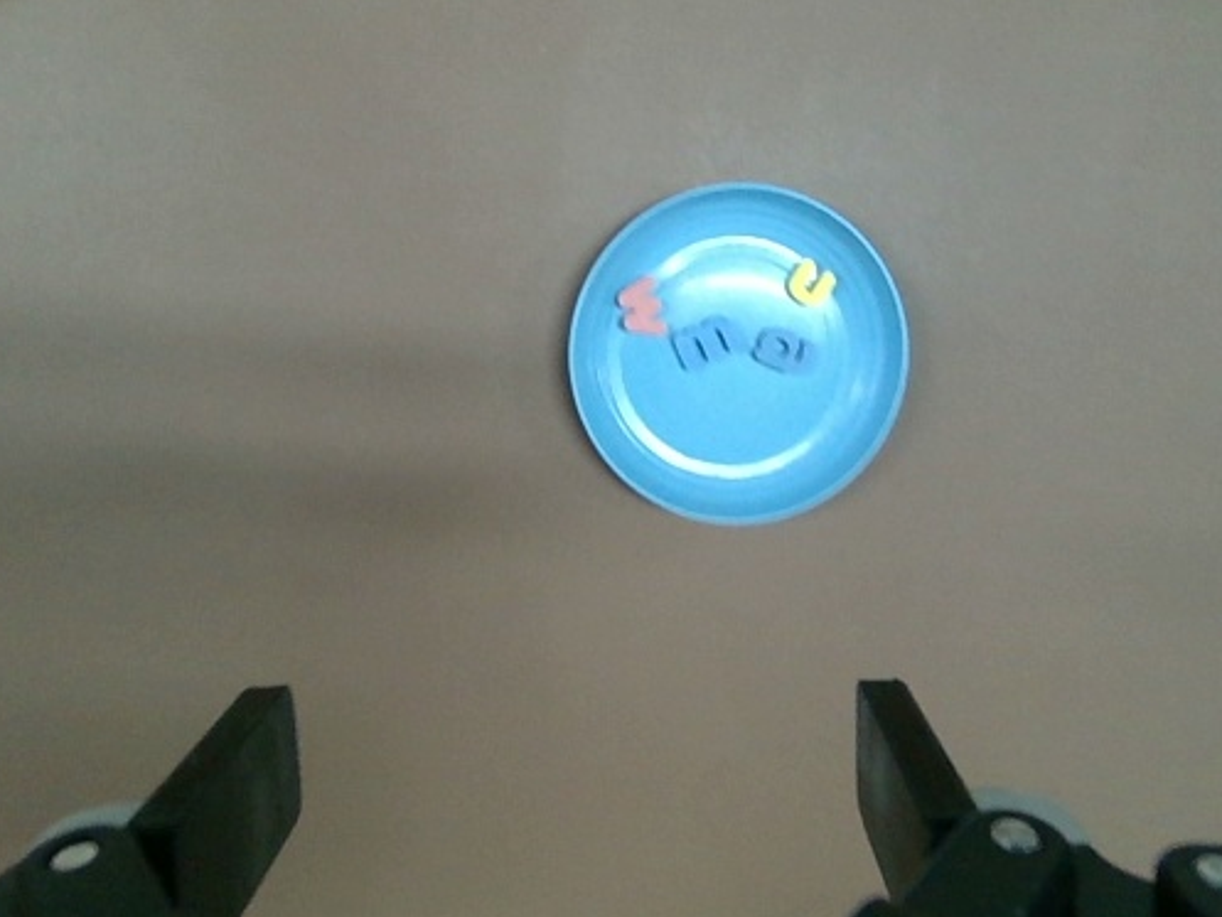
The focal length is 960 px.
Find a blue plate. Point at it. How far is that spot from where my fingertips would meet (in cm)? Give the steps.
Where the fingertips would meet: pixel (579, 696), depth ~ 16.4 cm
Blue plate: pixel (738, 352), depth ~ 56.7 cm
Forward = object depth - fingertip depth = 56.7 - 16.4 = 40.3 cm
Right of the fingertips ~ 6.8 cm
Down from the fingertips ~ -5.8 cm
Straight-line distance = sqrt(forward**2 + right**2 + down**2) = sqrt(40.3**2 + 6.8**2 + (-5.8)**2) = 41.3 cm
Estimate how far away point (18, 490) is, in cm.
55.9
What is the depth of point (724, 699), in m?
0.592
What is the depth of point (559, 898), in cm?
59.8
